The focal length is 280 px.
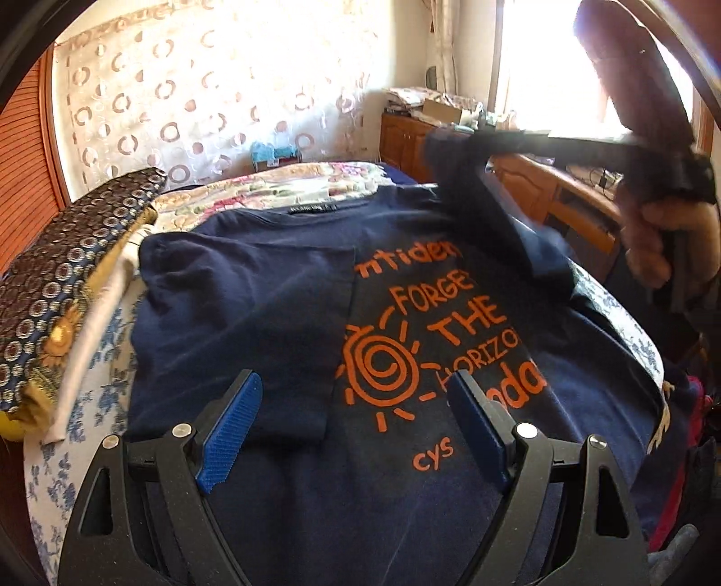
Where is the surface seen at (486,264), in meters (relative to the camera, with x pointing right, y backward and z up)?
(0.132, -0.256, 0.039)

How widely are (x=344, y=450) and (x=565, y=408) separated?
161 millimetres

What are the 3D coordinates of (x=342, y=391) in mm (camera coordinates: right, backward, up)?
(-7, -158, -51)

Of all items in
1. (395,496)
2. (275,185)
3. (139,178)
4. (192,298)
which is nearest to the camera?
(395,496)

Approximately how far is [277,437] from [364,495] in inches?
2.11

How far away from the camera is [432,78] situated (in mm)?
1603

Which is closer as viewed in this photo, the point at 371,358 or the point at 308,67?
the point at 371,358

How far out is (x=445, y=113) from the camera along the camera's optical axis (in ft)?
4.616

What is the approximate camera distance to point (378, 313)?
20.2cm

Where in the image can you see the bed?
(95, 397)

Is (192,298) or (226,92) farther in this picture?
(226,92)

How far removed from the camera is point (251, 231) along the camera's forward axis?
281 mm

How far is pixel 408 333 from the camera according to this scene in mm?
192

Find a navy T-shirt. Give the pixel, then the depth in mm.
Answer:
[406, 487], 117 mm

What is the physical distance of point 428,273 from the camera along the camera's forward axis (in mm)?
240

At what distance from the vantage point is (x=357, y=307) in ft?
0.668

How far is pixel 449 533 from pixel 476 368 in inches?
4.30

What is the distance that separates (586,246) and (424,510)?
1.417 meters

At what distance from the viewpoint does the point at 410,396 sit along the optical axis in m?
0.159
